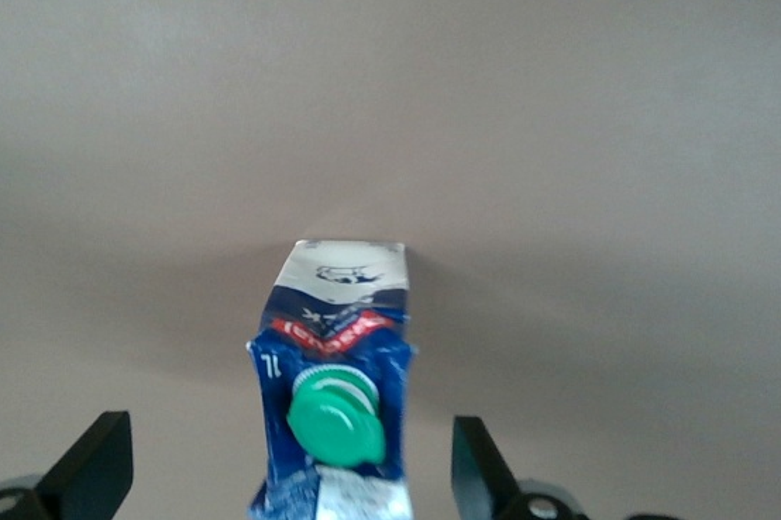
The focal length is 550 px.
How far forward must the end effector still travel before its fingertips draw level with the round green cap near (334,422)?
0.8 inches ahead.
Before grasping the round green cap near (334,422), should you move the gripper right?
Yes.
